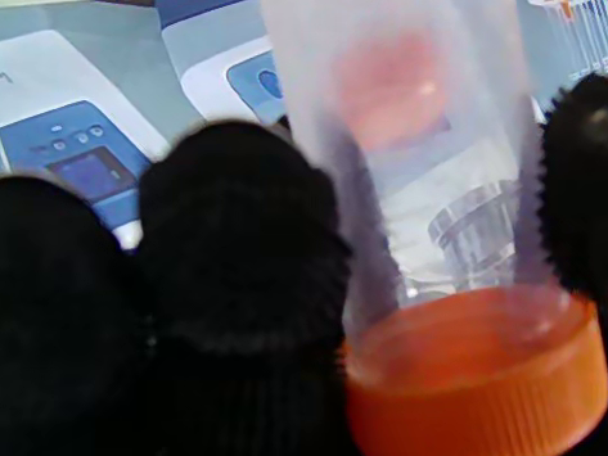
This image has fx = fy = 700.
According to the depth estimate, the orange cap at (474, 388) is 89 millimetres from the camera.
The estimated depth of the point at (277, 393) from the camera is 88 millimetres.
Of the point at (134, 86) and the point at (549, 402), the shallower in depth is the point at (549, 402).
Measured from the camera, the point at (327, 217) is 88 millimetres away.
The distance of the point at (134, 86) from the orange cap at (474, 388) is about 536 millimetres.
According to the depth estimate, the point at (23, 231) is 81 millimetres from the camera.
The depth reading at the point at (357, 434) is 96 millimetres.
